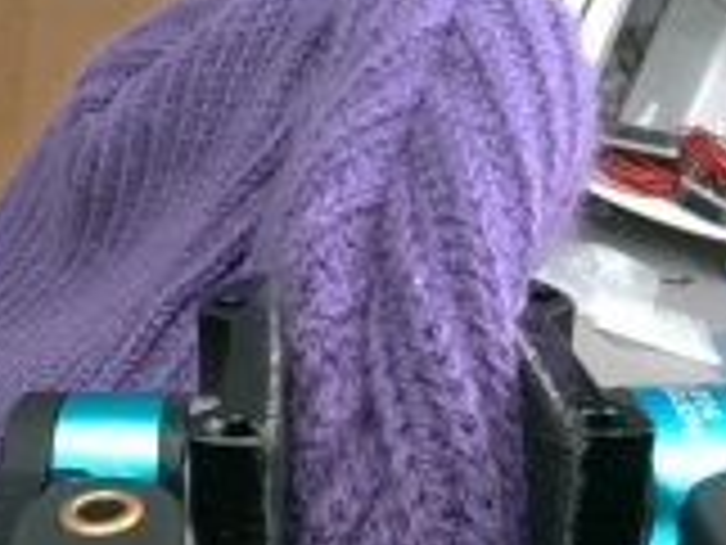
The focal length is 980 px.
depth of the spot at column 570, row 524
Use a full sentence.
Looking through the camera, the spot at column 570, row 524 is about 0.081 meters away.
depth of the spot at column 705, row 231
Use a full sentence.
Looking through the camera, the spot at column 705, row 231 is about 2.588 meters away.
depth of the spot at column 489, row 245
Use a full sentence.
Looking through the camera, the spot at column 489, row 245 is about 0.097 meters away.
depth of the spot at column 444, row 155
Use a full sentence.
Looking through the camera, the spot at column 444, row 155 is about 0.104 meters away.
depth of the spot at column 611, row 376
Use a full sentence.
Looking through the camera, the spot at column 611, row 376 is about 2.061 meters away.
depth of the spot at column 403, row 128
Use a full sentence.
Looking through the camera, the spot at column 403, row 128 is about 0.108 meters away.
